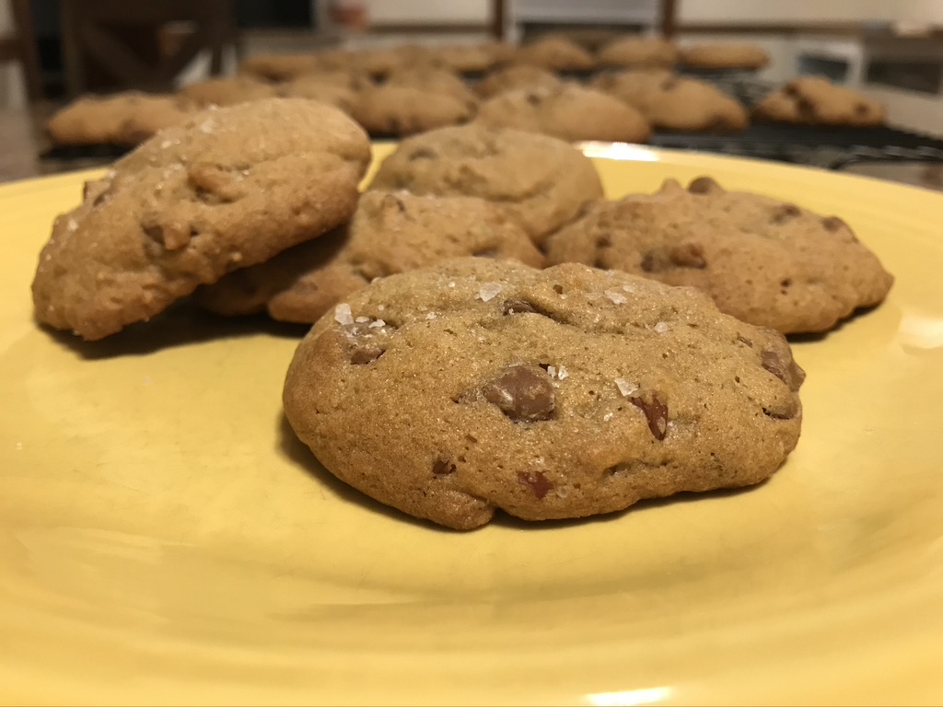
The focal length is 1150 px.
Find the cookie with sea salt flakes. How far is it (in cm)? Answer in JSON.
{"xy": [540, 394], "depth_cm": 15.2}
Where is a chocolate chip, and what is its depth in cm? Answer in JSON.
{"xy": [522, 394], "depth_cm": 15.2}
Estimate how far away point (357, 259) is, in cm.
20.3
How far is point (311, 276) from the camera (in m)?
0.20
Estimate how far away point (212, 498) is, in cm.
15.7
